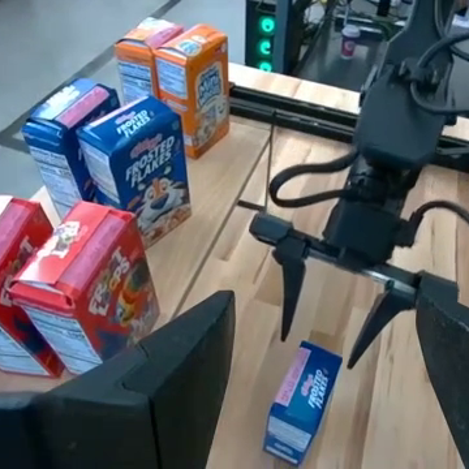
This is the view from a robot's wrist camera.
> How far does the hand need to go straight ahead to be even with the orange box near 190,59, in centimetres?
The remaining forward travel before the fingers are even with the orange box near 190,59 is 35cm.
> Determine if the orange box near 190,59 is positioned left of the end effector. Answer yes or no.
yes
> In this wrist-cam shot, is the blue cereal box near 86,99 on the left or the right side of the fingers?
The side of the gripper that the blue cereal box near 86,99 is on is the left.
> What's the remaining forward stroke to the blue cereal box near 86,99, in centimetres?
Looking down the gripper's axis, the fingertips are behind the blue cereal box near 86,99 by 27cm.
